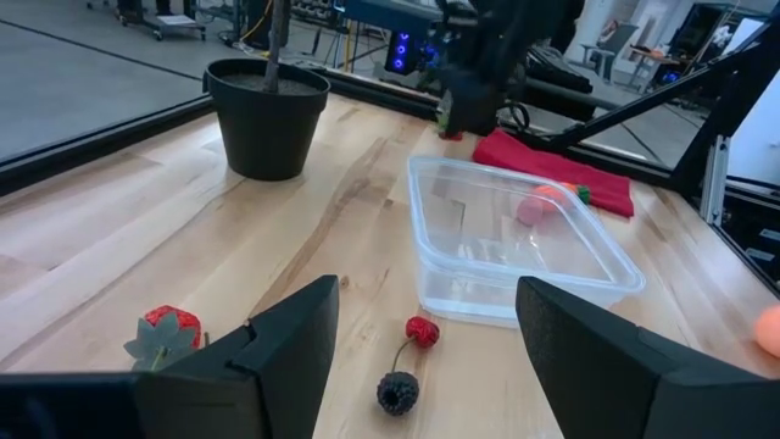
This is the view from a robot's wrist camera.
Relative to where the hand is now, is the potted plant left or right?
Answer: I'd say left.
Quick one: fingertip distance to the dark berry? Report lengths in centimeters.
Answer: Around 14.0 centimeters, I'd say.
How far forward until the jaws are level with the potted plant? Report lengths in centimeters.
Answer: Roughly 27.4 centimeters ahead of the tips.
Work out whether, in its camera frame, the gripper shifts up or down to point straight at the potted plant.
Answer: I'd say up.
